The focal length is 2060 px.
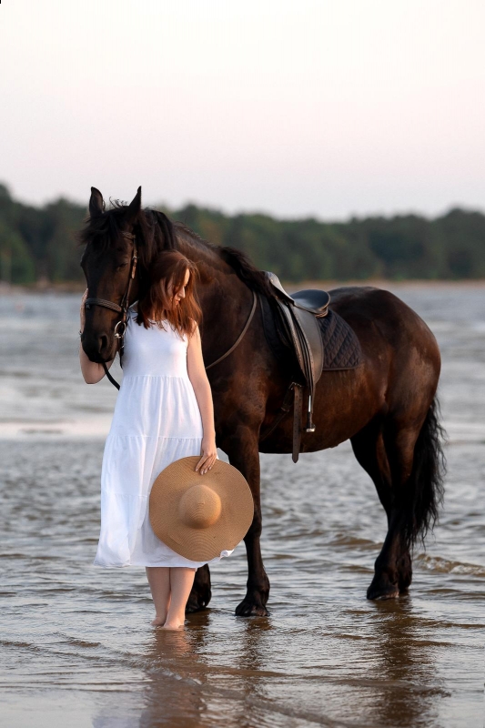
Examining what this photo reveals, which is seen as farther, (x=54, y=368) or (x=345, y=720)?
(x=54, y=368)

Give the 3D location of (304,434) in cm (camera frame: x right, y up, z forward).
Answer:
(32, -37, 1070)

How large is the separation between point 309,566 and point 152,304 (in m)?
3.67

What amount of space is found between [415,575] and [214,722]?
17.3ft

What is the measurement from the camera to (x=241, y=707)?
6879 mm

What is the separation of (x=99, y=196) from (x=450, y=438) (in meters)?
13.7

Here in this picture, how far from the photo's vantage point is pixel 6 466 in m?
18.9

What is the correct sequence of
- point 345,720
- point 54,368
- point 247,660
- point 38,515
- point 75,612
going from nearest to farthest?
point 345,720 < point 247,660 < point 75,612 < point 38,515 < point 54,368

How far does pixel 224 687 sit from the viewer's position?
733cm

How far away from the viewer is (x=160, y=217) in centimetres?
936

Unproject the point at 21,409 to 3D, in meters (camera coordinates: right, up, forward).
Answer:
(-3.01, -0.61, 27.97)

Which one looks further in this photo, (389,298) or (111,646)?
(389,298)

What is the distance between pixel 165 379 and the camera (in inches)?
346

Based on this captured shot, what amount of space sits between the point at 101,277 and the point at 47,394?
23.1m

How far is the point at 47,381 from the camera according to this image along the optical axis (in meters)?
36.2

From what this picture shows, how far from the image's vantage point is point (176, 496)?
8805 mm

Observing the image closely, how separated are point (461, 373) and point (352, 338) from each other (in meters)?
27.0

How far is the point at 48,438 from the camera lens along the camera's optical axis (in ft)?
73.7

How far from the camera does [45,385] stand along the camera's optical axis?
3475 cm

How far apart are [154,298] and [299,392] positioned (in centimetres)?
181

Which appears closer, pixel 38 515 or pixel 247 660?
pixel 247 660

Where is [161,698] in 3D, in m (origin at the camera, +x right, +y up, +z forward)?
(-0.28, -1.15, 7.07)

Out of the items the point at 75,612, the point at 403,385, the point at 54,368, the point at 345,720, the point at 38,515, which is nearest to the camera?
the point at 345,720
